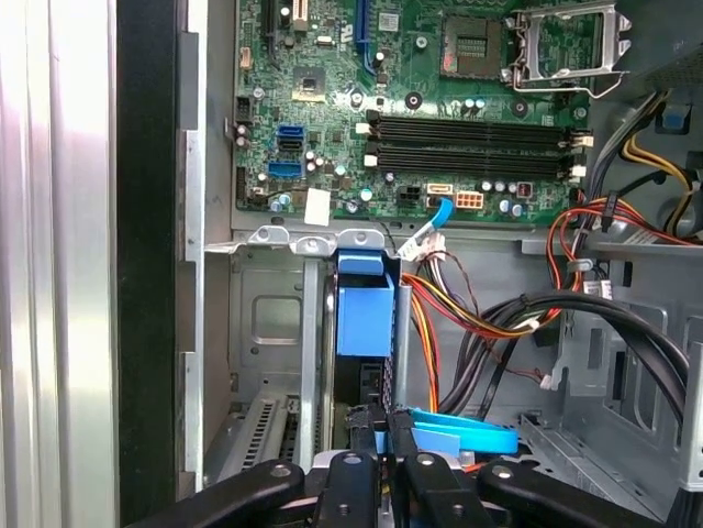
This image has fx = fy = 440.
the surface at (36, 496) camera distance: 33.2cm.
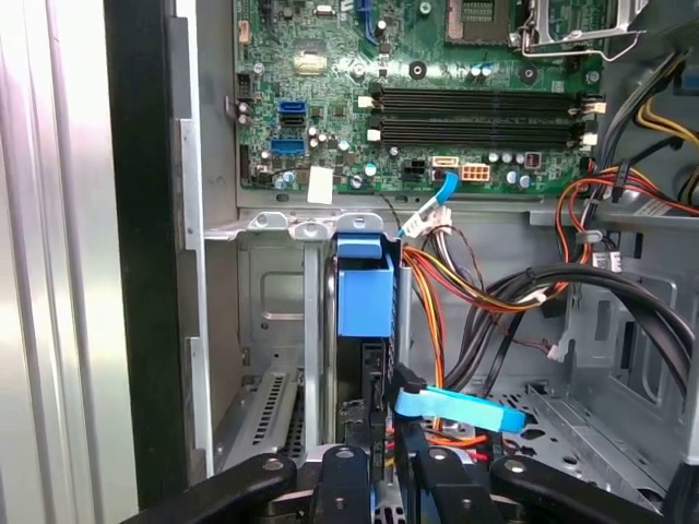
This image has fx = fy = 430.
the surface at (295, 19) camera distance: 28.8cm.
